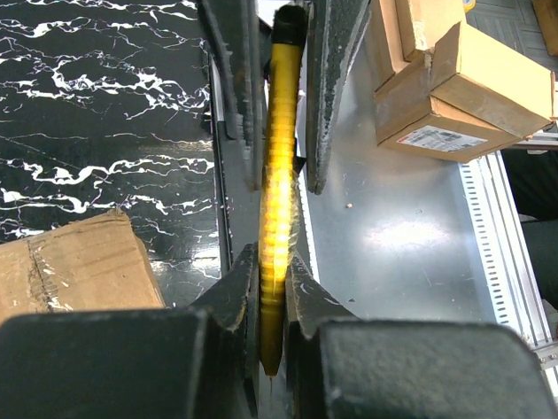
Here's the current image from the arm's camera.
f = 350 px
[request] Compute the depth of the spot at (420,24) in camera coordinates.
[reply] 595 mm
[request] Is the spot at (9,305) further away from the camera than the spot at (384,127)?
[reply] nope
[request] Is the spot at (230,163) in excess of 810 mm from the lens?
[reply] nope
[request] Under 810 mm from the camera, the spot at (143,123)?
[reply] yep
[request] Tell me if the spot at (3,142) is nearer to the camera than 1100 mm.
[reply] yep
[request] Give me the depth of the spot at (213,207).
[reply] 505 mm
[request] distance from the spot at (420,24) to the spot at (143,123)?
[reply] 493 mm
